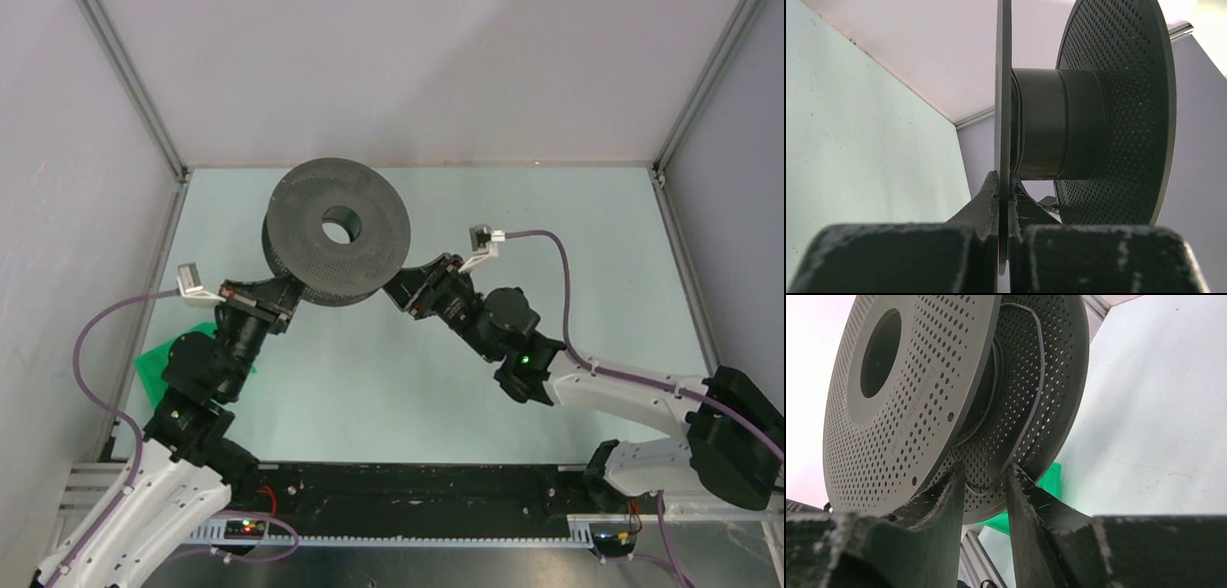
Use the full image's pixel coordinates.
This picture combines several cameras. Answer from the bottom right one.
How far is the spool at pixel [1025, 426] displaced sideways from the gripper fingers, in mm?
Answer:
Right 22 mm.
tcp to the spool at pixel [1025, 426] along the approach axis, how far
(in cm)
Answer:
About 1.5 cm.
